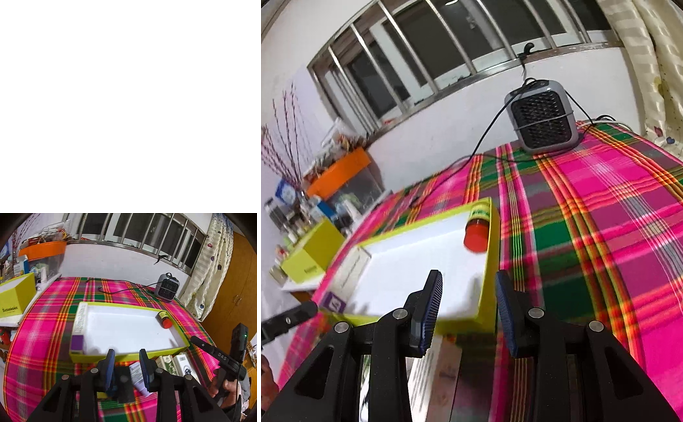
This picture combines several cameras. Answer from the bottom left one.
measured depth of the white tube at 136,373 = 16 centimeters
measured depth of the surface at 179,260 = 67 centimeters
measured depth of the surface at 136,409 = 12 centimeters
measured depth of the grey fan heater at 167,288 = 45 centimeters
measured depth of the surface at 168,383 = 6 centimeters
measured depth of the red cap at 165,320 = 29 centimeters
